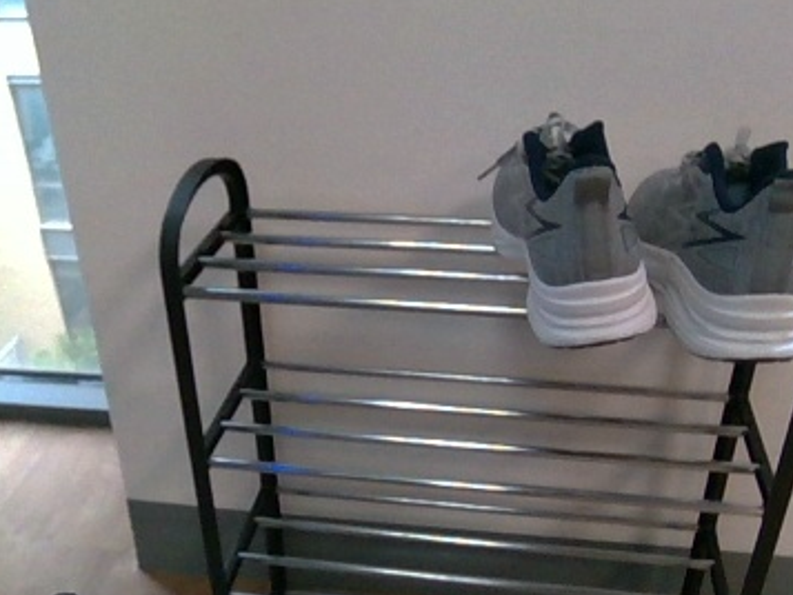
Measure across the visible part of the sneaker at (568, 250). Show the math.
Actual size: about 14.8 cm
Endpoints: (531, 132), (598, 343)
Size in pixels = sqrt((598 - 531)^2 + (343 - 132)^2) = 221 px
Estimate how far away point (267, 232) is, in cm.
75.2
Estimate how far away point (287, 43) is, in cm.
68.7
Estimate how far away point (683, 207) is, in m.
0.575
